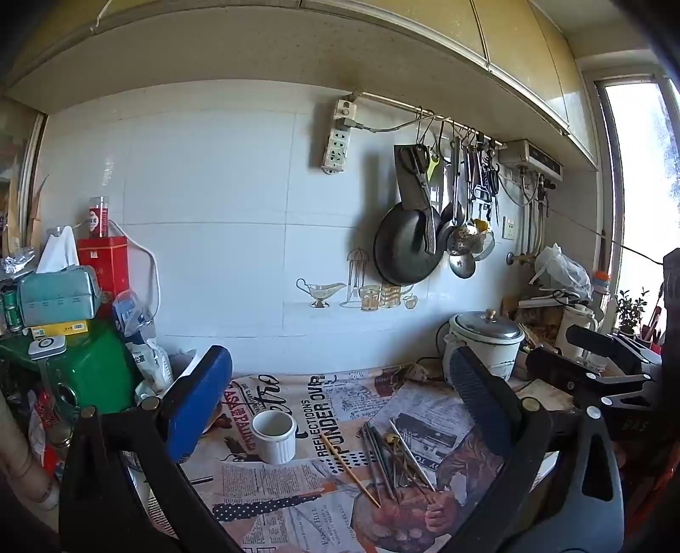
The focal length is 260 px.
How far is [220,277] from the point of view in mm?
600

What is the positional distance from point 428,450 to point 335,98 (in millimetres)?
915

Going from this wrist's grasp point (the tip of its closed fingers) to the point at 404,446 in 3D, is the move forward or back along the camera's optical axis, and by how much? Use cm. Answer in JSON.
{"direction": "forward", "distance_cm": 35.9}

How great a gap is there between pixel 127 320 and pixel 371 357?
67.3cm

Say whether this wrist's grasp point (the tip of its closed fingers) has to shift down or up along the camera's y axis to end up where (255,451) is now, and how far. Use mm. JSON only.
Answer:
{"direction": "down", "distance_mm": 348}

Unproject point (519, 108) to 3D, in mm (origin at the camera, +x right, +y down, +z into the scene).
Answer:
(486, -448, 475)

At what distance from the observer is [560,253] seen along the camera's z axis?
670mm

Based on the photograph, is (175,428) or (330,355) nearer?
(175,428)

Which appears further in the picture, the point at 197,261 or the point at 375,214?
the point at 375,214

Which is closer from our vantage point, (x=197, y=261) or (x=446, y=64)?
(x=446, y=64)

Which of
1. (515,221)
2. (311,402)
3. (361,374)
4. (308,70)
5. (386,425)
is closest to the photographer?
(308,70)

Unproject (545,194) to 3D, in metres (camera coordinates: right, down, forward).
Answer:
(0.847, -0.328, 0.795)

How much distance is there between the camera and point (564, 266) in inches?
26.18

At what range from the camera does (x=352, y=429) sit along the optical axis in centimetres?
56.0

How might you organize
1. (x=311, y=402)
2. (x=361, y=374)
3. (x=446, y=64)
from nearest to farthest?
(x=446, y=64) → (x=311, y=402) → (x=361, y=374)

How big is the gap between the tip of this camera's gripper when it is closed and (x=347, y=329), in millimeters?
615

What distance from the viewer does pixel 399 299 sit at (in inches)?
30.35

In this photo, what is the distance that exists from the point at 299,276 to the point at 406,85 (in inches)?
22.64

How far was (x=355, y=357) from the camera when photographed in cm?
76.1

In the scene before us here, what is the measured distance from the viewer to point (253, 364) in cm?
66.7

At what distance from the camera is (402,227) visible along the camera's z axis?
25.04 inches

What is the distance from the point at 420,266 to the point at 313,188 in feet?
1.16

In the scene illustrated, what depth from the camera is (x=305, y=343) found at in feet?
2.31

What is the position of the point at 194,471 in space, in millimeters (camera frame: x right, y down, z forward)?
(-293, 394, 349)

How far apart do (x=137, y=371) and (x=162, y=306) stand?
18.5 cm

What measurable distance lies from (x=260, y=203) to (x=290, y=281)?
8.35 inches

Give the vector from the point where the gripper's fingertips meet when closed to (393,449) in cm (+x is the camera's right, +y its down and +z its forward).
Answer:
(11.9, 36.1, 35.5)
